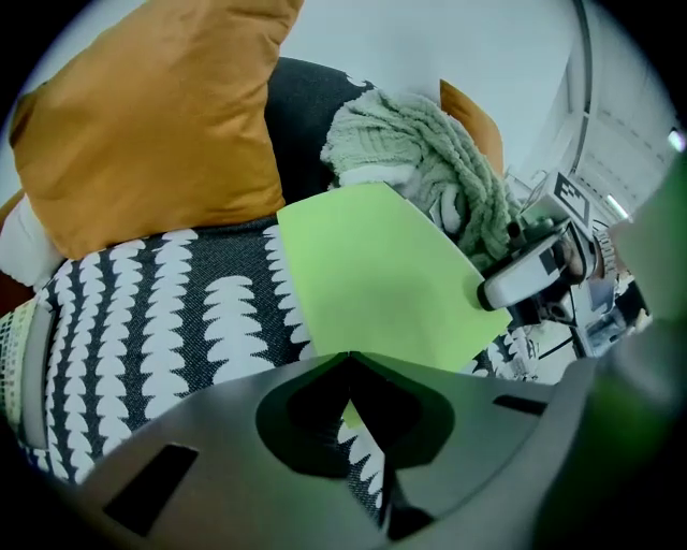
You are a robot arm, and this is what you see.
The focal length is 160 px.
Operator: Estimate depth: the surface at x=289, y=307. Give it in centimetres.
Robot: 14.3
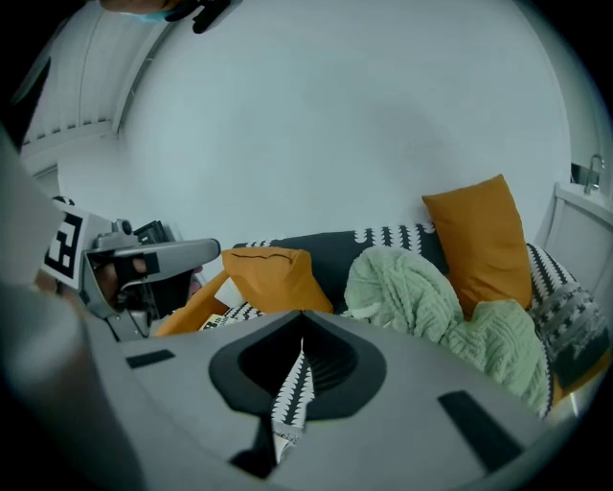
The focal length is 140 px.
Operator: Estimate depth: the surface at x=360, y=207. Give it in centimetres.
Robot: 55.5
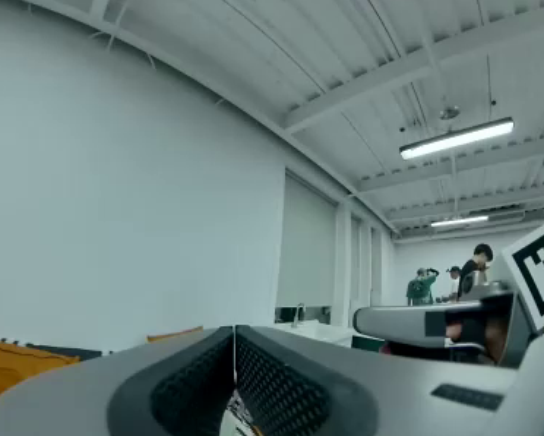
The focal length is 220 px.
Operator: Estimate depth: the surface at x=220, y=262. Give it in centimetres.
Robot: 163.3
